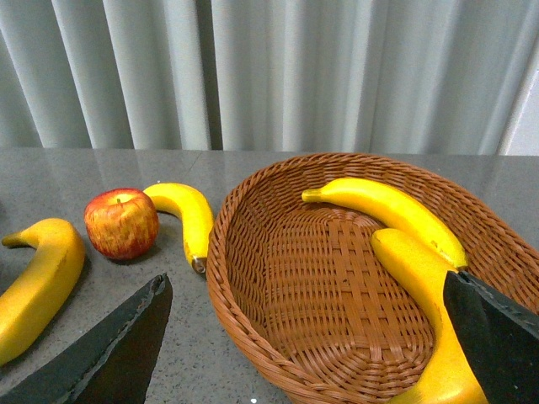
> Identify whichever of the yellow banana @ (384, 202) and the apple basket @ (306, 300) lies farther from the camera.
the yellow banana
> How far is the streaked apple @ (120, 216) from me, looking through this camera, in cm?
about 32.6 cm
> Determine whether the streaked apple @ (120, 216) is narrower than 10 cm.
yes
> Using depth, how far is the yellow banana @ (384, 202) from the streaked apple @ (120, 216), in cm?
about 27.7 cm
